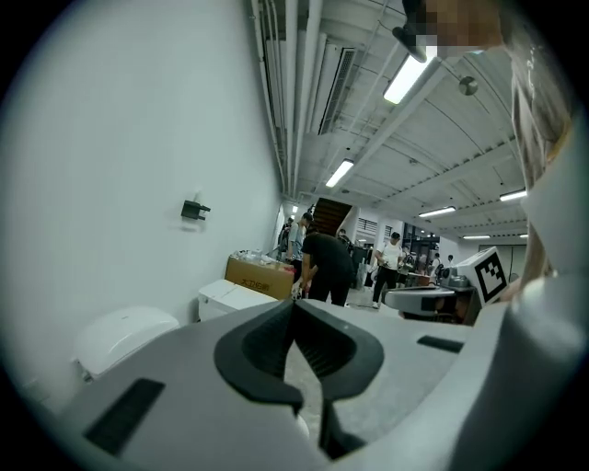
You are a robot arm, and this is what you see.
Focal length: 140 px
(1) What's the camera depth reading for pixel [248, 260]? Measure in feet. Just the number.
Solution: 5.5
(2) What's the camera depth reading for pixel [372, 204]? Measure in feet. Just the number.
Solution: 14.2
(3) What's the camera depth reading for pixel [326, 226]? Measure in feet. Just the number.
Solution: 15.4
(4) What's the camera depth reading for pixel [188, 179]? Measure in feet. Just the number.
Solution: 2.3
